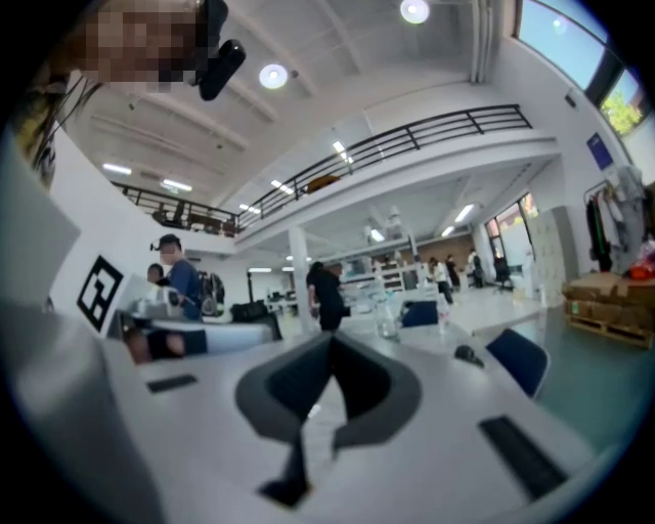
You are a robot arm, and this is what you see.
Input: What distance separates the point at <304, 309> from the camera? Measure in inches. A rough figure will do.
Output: 108 in
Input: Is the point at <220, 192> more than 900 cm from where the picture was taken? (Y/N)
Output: N
